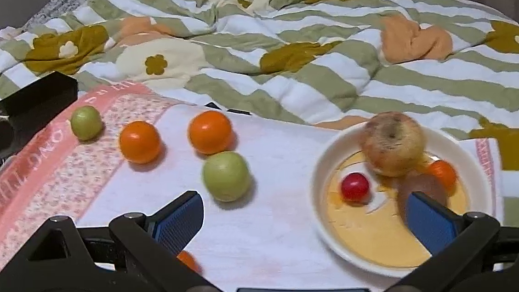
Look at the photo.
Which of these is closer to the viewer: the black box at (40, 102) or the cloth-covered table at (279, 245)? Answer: The cloth-covered table
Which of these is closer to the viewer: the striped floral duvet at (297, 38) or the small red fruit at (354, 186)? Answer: The small red fruit
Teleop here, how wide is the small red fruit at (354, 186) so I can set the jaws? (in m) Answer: About 0.031 m
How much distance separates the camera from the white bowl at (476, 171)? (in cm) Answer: About 34.6 cm
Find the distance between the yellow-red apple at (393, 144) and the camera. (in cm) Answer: About 34.7 cm
